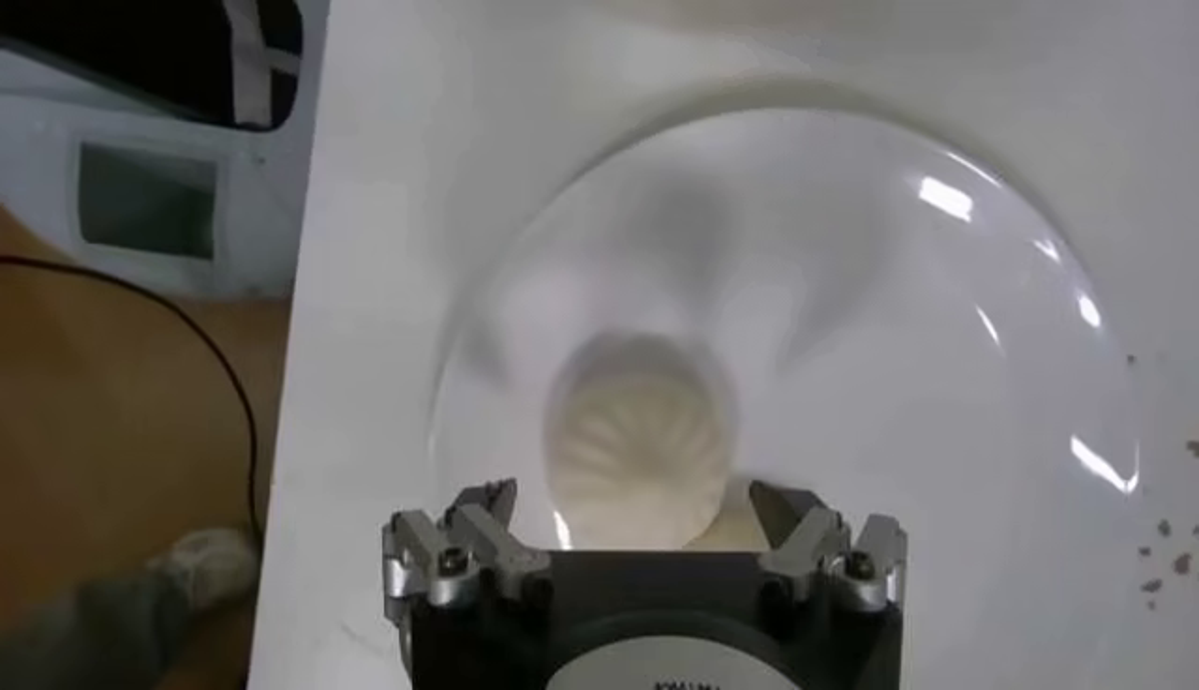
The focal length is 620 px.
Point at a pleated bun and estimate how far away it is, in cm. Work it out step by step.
Position in the image: (641, 441)
Opposite edges: (547, 461), (729, 461)
Size in pixels = 729 - 547 = 182 px
Actual size: about 7.4 cm
Distance = focal length * actual size / size in pixels = 620 * 7.4 / 182 = 25.2 cm
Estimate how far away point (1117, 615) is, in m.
0.298
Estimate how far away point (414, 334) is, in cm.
28.0
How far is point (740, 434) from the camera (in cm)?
28.2
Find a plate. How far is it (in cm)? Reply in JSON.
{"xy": [976, 336], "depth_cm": 28.5}
